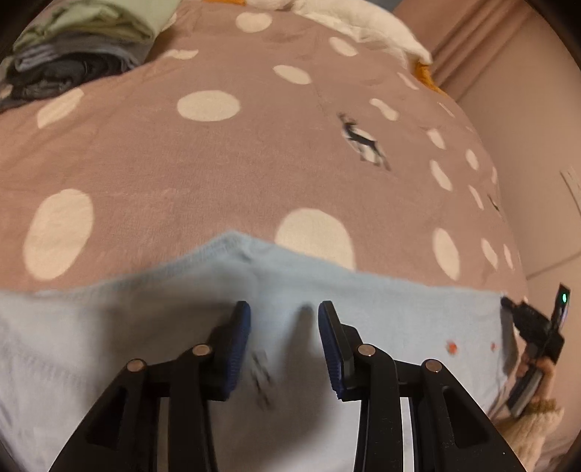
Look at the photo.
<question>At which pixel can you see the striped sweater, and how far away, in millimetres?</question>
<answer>The camera can't see the striped sweater from here.</answer>
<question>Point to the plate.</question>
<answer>I can't find the plate in this picture.</answer>
